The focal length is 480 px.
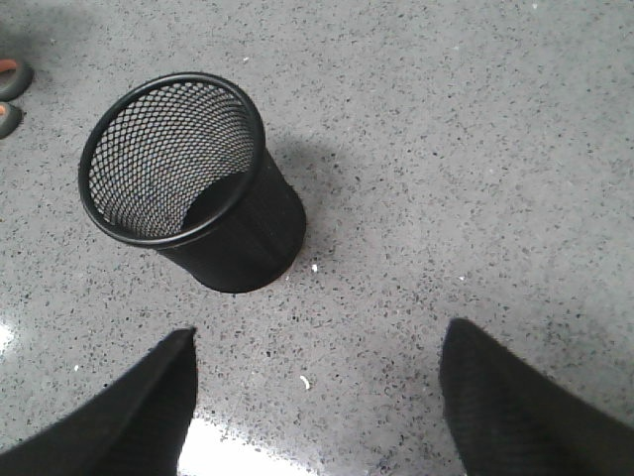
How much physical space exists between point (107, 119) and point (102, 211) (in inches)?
1.86

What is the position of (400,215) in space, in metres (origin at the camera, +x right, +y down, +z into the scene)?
(0.048, -0.007, 0.291)

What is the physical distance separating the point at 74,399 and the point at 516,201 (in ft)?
0.923

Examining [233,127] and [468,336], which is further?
[233,127]

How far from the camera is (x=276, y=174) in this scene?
10.09 inches

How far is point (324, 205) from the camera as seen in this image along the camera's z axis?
0.998 ft

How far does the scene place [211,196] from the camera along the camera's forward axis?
318 millimetres

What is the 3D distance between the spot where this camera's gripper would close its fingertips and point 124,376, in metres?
0.046

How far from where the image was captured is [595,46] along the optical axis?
30.9 centimetres

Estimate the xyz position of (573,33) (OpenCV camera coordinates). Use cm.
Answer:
(16.3, -12.6, 31.6)

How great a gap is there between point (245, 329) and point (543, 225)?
0.179 meters

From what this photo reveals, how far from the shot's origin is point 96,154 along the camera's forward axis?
0.236 metres

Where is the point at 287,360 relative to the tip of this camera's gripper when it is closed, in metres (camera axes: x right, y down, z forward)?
(-0.019, 0.042, 0.154)

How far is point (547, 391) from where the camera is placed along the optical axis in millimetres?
81

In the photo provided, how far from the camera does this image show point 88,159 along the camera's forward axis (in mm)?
231

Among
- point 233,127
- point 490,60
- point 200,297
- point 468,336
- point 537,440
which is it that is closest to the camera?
point 537,440

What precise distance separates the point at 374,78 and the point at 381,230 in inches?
4.43

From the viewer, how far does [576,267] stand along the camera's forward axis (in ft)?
0.854

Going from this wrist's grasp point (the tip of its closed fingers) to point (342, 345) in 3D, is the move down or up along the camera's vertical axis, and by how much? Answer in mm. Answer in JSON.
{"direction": "down", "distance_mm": 33}

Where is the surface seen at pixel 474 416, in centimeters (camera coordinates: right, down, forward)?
(3.0, 3.7, 9.5)

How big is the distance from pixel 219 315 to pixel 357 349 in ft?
0.278

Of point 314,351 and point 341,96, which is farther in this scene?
point 341,96

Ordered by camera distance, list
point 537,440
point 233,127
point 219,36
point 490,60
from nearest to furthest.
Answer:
1. point 537,440
2. point 233,127
3. point 490,60
4. point 219,36

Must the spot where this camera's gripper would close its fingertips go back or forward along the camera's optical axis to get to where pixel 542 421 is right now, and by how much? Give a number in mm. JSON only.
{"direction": "back", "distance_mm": 46}

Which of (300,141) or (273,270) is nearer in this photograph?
(273,270)

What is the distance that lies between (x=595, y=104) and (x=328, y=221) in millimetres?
175

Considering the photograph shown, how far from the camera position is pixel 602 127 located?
11.32 inches
